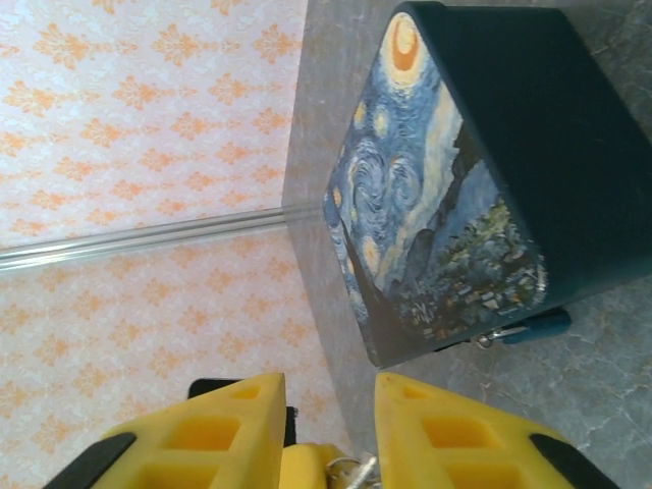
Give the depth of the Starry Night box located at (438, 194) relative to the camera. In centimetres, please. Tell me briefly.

Measured from the camera, the Starry Night box located at (438, 194) is 15.4 cm away.

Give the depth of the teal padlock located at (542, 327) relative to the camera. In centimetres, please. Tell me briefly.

Measured from the camera, the teal padlock located at (542, 327) is 19.1 cm away.

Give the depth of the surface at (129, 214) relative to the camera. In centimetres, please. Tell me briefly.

Measured from the camera, the surface at (129, 214) is 76.8 cm away.

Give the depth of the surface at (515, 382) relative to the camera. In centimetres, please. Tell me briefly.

Measured from the camera, the surface at (515, 382) is 24.2 cm away.

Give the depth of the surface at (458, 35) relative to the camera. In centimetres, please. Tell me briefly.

Measured from the camera, the surface at (458, 35) is 14.7 cm away.

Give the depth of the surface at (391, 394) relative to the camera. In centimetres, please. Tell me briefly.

Measured from the camera, the surface at (391, 394) is 7.8 cm away.

